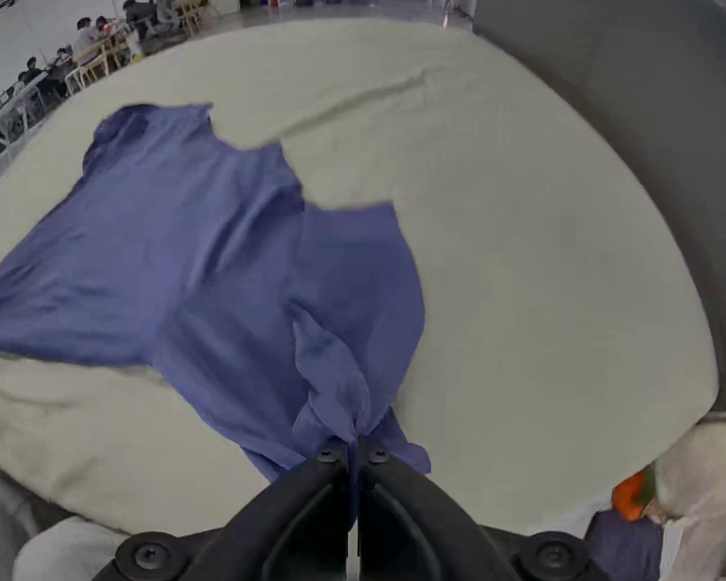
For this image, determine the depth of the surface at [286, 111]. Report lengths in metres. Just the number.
0.373
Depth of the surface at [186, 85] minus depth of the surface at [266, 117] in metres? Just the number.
0.100
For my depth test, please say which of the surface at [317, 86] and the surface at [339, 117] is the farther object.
surface at [317, 86]
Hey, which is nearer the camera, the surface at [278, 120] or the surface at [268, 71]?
surface at [278, 120]
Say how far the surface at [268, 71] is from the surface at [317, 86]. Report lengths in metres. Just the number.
0.158
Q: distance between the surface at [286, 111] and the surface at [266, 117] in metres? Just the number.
0.032
